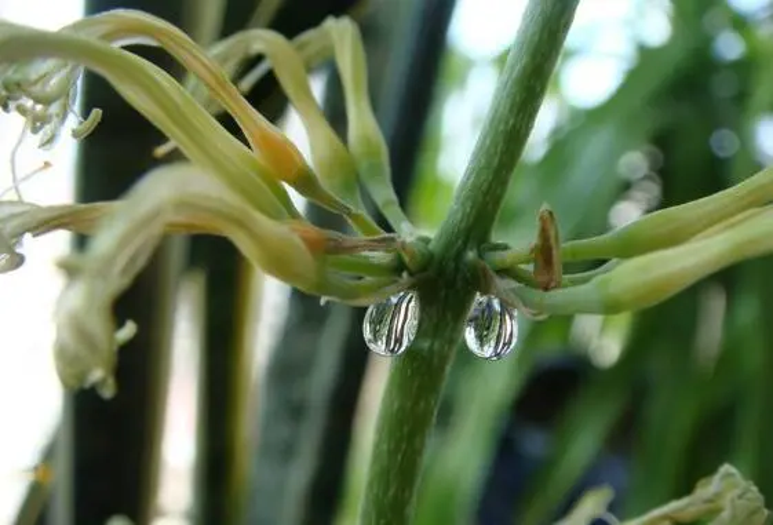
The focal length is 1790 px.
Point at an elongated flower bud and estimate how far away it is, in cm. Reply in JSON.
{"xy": [365, 123], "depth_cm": 14.3}
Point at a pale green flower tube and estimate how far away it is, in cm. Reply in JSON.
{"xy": [137, 248], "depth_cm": 10.2}
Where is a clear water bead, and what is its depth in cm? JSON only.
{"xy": [491, 328], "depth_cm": 12.8}
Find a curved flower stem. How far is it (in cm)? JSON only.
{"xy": [365, 265], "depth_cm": 12.1}
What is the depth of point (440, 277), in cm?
12.4
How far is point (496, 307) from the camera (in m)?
0.129
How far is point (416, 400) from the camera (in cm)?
12.3
